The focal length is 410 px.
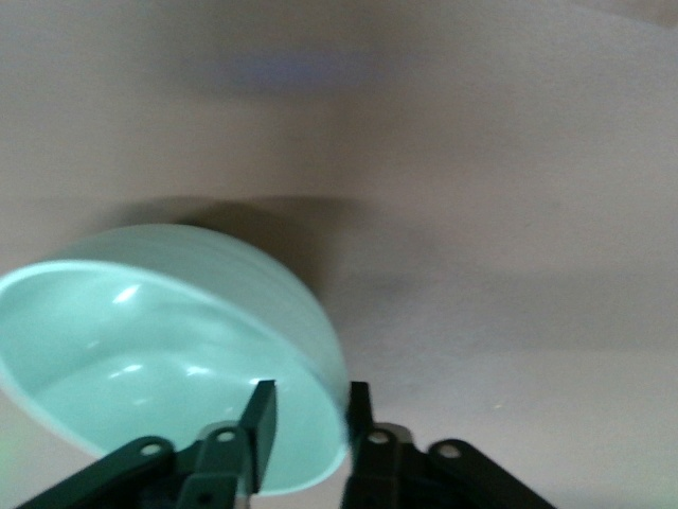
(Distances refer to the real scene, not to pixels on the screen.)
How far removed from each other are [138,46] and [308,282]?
106 millimetres

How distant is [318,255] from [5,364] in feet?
0.40

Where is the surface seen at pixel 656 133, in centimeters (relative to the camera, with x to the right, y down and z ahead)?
(10.0, -3.9, 12.9)

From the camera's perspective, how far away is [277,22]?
0.399 feet

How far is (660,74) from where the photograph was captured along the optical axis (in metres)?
0.12

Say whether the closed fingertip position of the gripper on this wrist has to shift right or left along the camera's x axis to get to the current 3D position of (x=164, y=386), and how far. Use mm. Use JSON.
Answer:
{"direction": "left", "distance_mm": 73}

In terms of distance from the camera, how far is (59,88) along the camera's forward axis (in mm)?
140

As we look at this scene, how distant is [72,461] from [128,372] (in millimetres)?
195

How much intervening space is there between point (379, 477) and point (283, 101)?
113 millimetres

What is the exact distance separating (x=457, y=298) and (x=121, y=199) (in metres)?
0.14

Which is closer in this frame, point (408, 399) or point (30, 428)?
point (408, 399)

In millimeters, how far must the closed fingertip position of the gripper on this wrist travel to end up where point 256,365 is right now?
45

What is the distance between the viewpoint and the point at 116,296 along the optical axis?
17.8 centimetres

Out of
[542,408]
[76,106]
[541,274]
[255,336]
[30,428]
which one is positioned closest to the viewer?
[76,106]

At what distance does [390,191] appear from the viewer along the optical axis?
15.0cm

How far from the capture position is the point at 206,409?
7.66 inches

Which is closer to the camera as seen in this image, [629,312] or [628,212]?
[628,212]

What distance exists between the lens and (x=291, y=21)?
0.12 meters

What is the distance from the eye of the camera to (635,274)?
0.16m

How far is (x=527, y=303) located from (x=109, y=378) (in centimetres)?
18.6

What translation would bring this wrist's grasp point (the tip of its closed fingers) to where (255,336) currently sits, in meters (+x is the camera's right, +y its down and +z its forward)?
(-0.029, -0.023, 0.025)

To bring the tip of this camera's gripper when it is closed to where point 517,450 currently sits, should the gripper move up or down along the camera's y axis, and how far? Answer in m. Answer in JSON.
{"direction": "down", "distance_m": 0.054}

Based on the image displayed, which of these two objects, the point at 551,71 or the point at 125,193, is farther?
the point at 125,193

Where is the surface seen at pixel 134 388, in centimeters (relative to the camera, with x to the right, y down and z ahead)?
(-9.5, 6.1, 18.7)

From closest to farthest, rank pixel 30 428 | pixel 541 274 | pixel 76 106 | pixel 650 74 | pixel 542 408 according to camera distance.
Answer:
pixel 650 74
pixel 76 106
pixel 541 274
pixel 542 408
pixel 30 428

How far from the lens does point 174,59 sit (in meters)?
0.13

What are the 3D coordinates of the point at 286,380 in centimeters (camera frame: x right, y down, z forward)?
(-2.6, 5.8, 19.1)
